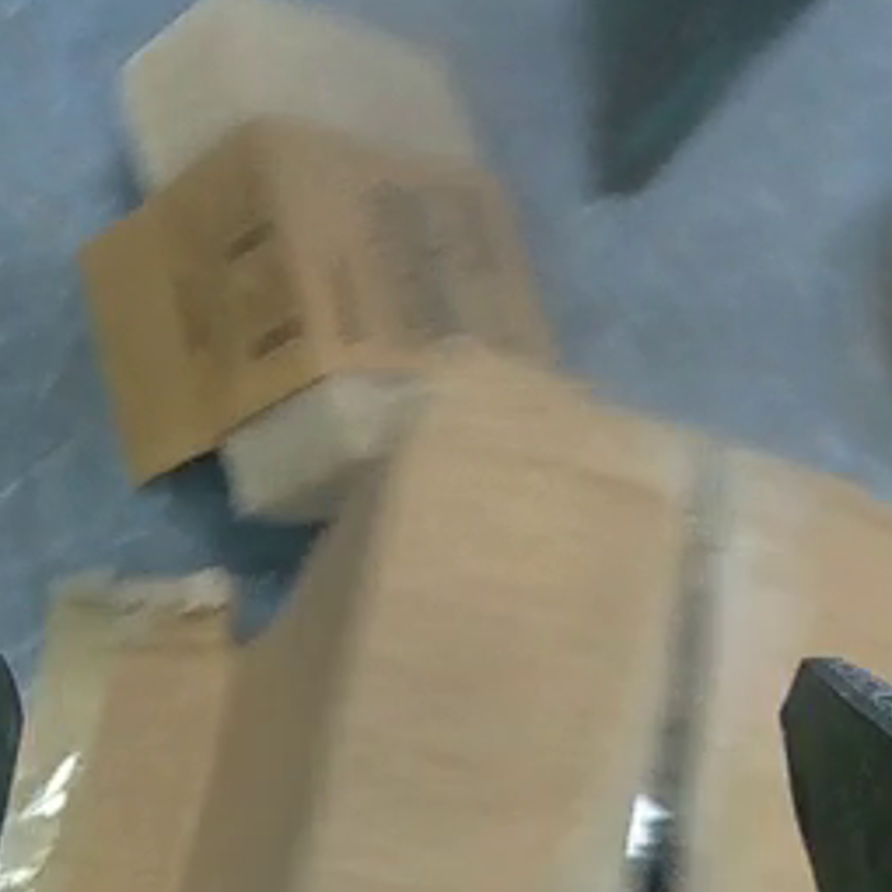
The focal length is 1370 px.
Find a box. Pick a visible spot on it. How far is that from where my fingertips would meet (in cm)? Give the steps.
Where the fingertips would meet: pixel (399, 695), depth ≈ 14.9 cm
Box: pixel (302, 257), depth ≈ 35.8 cm
Forward = object depth - fingertip depth = 35.8 - 14.9 = 20.9 cm
Right of the fingertips ≈ -2.8 cm
Down from the fingertips ≈ -8.5 cm
Straight-line distance = √(forward² + right² + down²) = √(20.9² + (-2.8)² + (-8.5)²) = 22.7 cm
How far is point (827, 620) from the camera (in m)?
0.25
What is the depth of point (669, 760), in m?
0.23
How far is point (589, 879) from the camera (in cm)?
22.1
